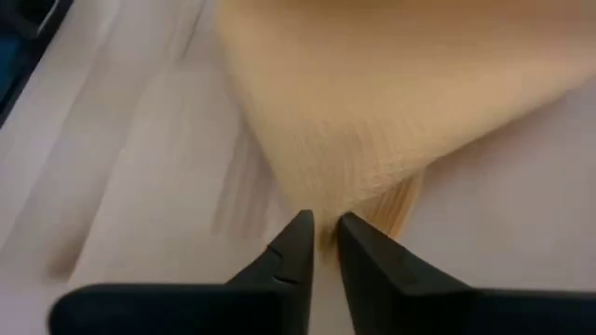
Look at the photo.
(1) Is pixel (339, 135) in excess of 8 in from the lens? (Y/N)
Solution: N
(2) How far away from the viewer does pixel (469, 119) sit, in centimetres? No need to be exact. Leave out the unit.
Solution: 13
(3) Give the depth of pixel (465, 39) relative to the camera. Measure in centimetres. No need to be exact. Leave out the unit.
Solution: 15
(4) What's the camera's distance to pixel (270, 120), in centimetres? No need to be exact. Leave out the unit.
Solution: 15
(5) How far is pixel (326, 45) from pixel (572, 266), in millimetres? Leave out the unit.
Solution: 150
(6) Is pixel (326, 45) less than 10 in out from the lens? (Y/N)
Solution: Y
